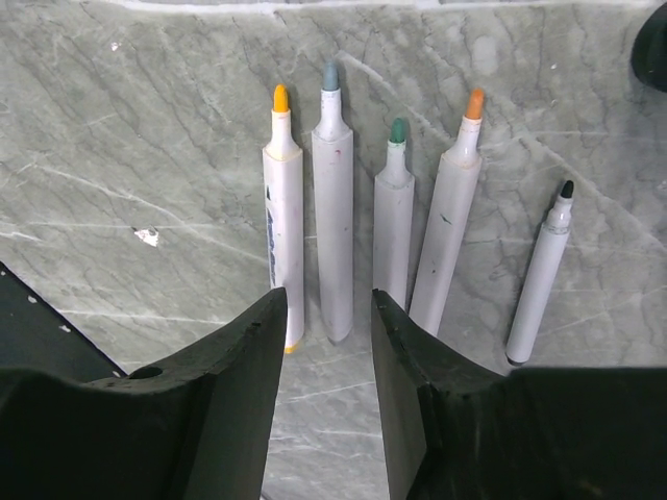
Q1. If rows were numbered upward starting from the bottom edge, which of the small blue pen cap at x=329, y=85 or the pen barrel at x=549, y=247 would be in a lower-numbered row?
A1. the pen barrel

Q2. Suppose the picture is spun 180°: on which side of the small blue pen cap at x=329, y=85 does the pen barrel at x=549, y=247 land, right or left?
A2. left

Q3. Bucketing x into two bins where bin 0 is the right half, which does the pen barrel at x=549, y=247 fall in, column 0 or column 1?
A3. column 0

